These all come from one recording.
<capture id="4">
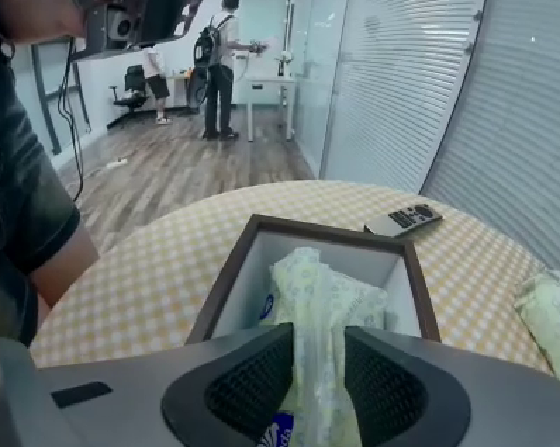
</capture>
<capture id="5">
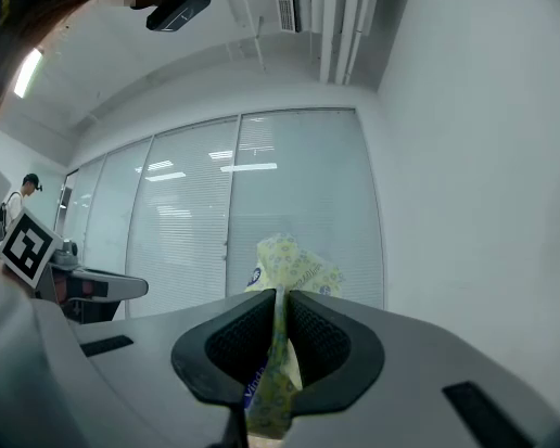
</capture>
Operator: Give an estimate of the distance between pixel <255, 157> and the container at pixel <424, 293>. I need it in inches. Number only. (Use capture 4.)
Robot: 95
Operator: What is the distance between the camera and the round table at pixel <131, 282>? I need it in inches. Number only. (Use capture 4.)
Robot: 9
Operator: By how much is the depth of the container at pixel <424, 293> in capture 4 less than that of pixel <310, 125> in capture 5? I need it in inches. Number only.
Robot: 44
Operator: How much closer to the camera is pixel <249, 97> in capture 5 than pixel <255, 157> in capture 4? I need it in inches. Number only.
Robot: 39
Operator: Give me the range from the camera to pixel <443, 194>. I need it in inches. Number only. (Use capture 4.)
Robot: 22
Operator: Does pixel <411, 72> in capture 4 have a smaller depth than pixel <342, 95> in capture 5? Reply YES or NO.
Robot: YES
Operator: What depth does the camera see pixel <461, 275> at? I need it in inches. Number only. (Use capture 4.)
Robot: 9
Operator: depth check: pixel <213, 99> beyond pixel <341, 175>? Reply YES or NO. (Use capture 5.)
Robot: YES
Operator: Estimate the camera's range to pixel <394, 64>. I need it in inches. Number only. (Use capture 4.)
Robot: 27
